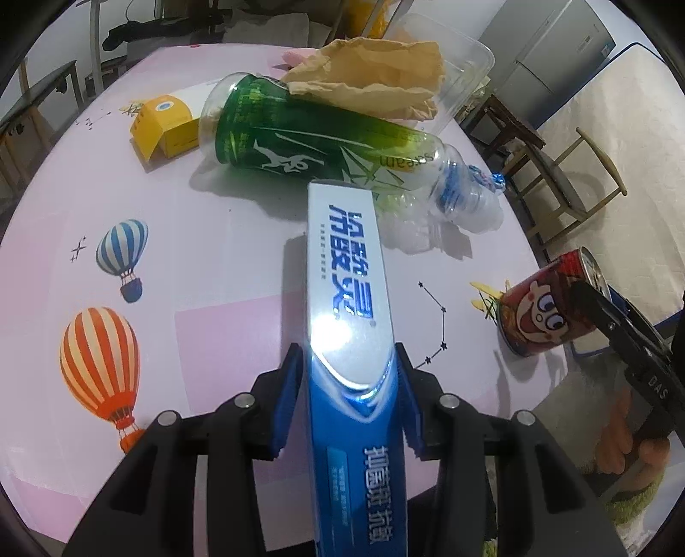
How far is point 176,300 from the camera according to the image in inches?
4.81

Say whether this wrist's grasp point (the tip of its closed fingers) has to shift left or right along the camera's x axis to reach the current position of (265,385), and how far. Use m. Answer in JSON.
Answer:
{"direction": "left", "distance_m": 0.025}

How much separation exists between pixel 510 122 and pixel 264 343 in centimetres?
145.1

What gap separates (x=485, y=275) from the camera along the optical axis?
0.693ft

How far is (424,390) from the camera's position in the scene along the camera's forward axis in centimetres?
7.7

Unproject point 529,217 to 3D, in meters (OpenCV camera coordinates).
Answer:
(1.168, -0.447, 1.301)

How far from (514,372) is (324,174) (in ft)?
0.70

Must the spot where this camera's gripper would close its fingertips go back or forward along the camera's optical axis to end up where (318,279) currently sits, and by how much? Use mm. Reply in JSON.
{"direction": "back", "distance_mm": 29}

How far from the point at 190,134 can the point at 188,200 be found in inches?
2.36

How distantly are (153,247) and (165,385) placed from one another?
0.269 feet

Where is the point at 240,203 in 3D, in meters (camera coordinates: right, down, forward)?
(-0.068, -0.057, 0.160)

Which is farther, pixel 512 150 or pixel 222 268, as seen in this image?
pixel 512 150

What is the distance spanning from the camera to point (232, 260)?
0.14 m

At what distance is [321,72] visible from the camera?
0.505 feet

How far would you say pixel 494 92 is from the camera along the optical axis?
3.620ft

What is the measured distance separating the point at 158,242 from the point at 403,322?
0.532ft

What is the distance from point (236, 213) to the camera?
0.16 m

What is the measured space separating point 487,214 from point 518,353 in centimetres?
12.0

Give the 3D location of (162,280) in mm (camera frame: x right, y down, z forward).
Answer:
(-101, -4, 123)

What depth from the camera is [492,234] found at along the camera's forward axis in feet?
0.81

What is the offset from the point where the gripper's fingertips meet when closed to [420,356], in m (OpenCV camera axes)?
(0.049, 0.008, 0.026)

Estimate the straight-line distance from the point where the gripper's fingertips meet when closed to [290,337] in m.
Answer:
0.03

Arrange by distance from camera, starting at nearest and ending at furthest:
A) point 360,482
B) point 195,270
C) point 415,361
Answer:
point 360,482, point 195,270, point 415,361

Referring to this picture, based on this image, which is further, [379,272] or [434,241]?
[434,241]

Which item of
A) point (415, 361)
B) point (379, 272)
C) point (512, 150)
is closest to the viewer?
point (379, 272)

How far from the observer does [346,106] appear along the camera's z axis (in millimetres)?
125

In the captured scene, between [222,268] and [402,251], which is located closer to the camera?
[222,268]
